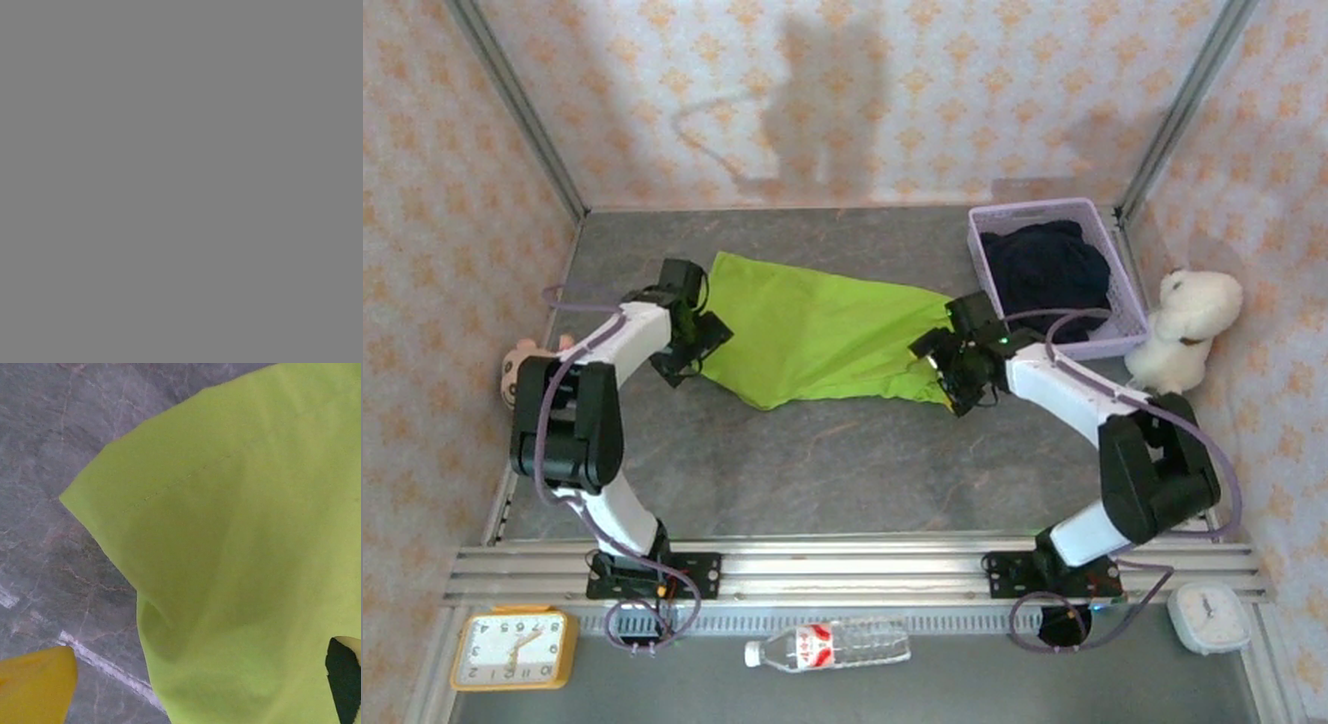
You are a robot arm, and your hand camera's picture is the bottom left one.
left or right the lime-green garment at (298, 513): Right
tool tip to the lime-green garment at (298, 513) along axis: 50 mm
